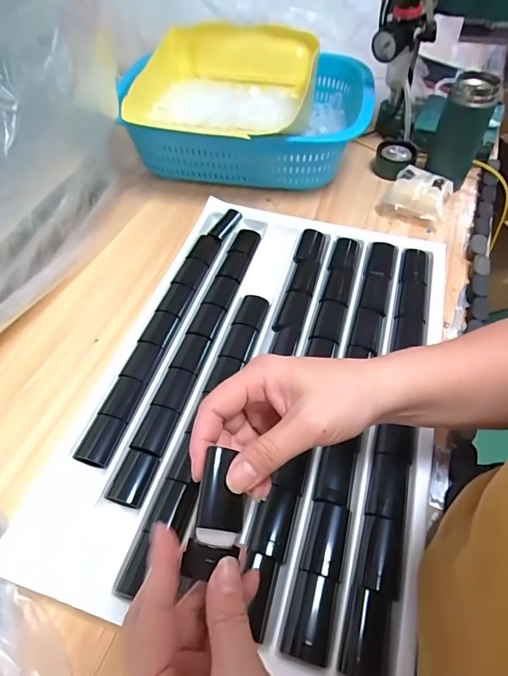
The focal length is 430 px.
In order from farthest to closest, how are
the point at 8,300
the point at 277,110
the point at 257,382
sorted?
the point at 277,110, the point at 8,300, the point at 257,382

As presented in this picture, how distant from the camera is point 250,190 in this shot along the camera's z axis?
2.221 ft

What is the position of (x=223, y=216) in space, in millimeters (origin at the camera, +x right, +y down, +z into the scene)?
(-43, -173, 612)

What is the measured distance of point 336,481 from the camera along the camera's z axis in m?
0.385

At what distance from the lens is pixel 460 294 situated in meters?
0.540

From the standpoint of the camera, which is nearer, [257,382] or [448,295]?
[257,382]

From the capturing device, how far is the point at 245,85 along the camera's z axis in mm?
745

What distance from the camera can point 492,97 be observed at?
1.810 feet

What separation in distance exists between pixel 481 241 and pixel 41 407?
1.929 ft

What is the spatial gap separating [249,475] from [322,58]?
74.0cm

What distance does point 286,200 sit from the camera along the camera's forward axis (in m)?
0.658

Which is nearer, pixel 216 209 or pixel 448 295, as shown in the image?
pixel 448 295

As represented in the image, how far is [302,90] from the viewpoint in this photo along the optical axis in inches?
28.58

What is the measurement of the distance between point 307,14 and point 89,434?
2.373 ft

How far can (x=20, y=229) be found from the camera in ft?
1.524

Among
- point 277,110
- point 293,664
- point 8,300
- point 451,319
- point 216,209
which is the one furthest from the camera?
point 277,110

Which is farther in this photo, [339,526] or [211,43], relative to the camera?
[211,43]

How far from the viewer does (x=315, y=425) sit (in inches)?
10.01

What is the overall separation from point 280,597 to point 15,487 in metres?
0.264

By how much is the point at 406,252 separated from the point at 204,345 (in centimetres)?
29.6

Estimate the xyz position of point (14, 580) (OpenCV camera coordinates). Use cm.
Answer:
(-18.9, 19.1, 33.9)

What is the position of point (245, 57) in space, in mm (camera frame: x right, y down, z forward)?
(-13, -467, 714)

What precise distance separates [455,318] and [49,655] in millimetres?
514
